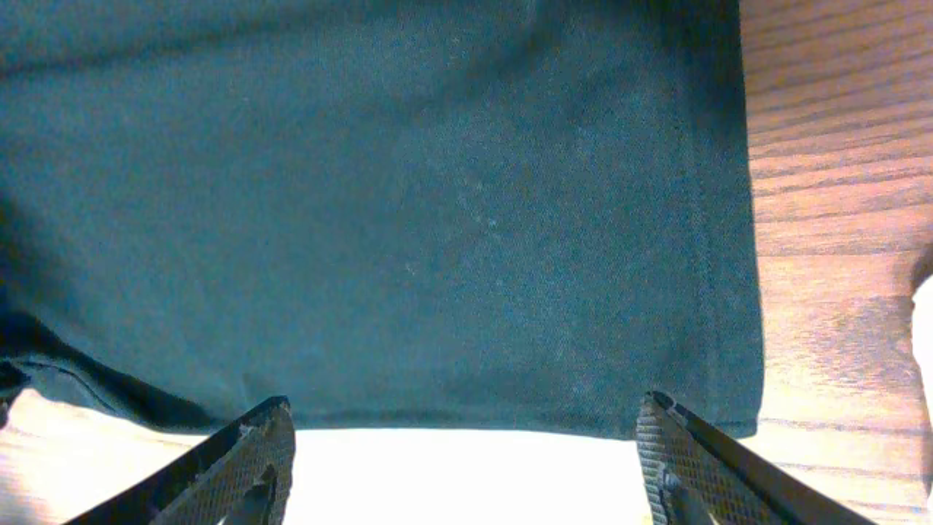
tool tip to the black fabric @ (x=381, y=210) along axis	109 millimetres.
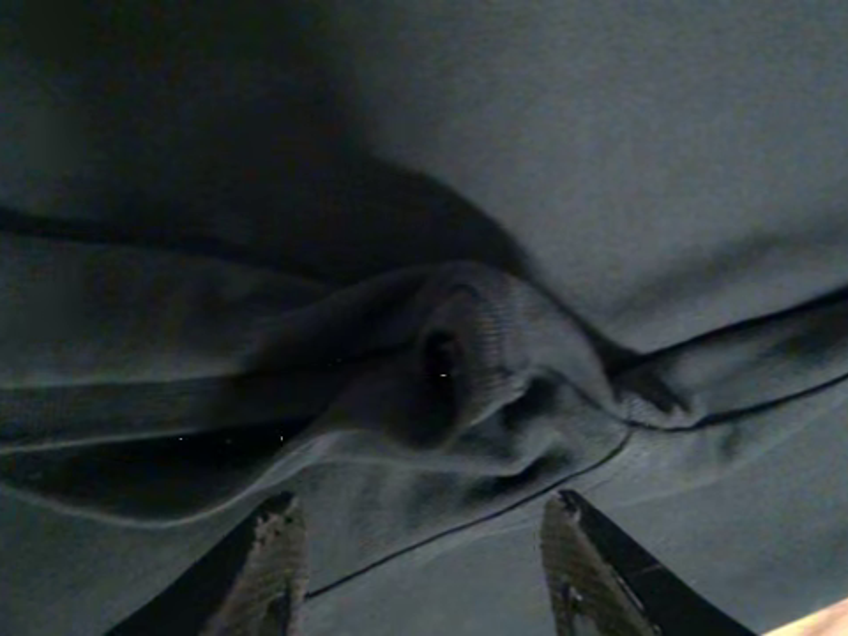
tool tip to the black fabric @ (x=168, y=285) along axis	55 millimetres.
